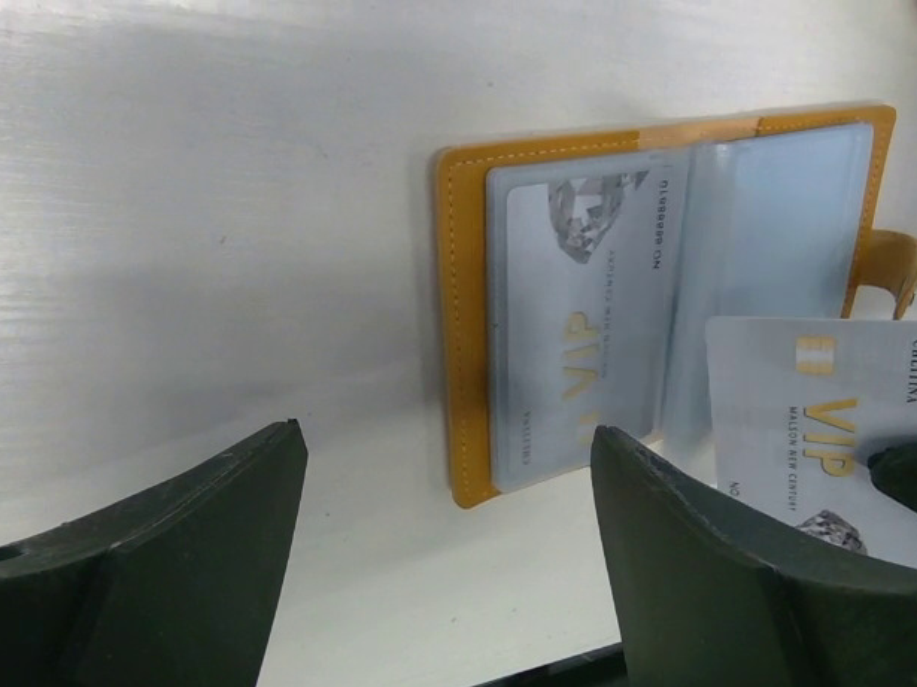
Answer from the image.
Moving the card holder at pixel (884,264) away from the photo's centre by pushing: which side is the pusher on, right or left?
left
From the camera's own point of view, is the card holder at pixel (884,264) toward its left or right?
right
